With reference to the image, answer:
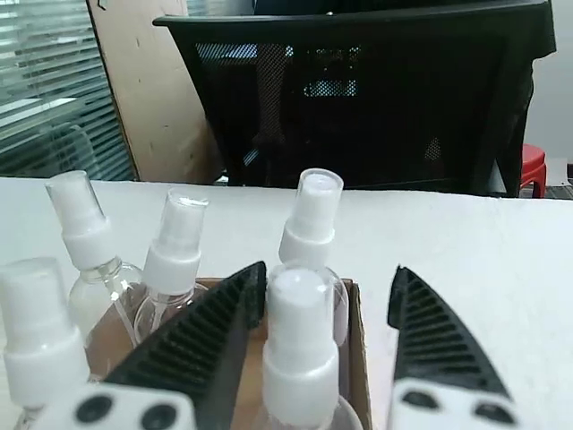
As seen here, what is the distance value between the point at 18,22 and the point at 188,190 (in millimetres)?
622

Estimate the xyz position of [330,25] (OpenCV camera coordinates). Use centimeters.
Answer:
(3.9, -23.1, 49.3)

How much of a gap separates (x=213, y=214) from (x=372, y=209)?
17.8 cm

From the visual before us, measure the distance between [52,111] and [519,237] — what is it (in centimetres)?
95.3

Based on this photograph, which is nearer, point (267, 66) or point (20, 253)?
point (20, 253)

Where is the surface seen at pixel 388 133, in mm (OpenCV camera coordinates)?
(128, -118, 575)

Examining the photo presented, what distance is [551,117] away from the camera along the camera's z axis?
6.671 ft

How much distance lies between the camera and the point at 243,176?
686mm

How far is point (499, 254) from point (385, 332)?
14.3 centimetres

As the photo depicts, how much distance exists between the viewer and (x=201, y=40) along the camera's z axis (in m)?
0.56

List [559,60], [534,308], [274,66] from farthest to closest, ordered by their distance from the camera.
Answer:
[559,60] > [274,66] > [534,308]

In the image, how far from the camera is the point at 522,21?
1.457ft

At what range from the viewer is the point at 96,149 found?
40.60 inches

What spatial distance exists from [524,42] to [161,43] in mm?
1024

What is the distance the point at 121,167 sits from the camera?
1.12 meters

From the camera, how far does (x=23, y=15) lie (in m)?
0.81

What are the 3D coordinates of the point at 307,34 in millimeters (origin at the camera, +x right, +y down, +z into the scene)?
(11, -227, 507)

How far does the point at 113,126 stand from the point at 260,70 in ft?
2.19

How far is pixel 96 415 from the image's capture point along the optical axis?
0.230ft

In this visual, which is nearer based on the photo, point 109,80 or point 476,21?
point 476,21

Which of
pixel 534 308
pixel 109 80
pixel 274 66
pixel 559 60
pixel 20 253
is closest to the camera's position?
pixel 534 308

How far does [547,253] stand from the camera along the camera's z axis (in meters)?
0.36

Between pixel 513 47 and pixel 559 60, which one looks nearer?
pixel 513 47
